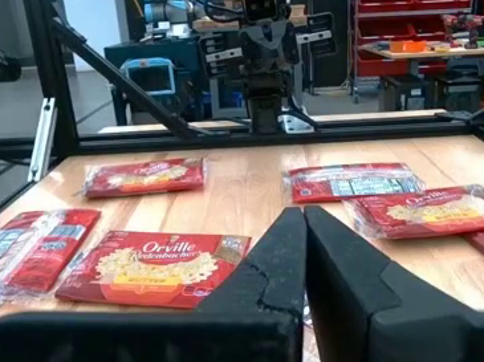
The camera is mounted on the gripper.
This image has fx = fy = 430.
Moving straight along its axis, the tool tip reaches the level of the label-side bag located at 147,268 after 240 mm.
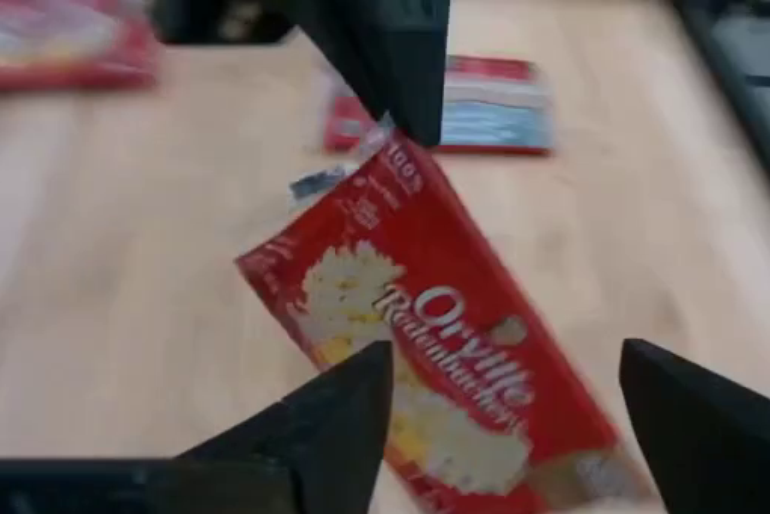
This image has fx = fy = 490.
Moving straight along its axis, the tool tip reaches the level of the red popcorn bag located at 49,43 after 263 mm.
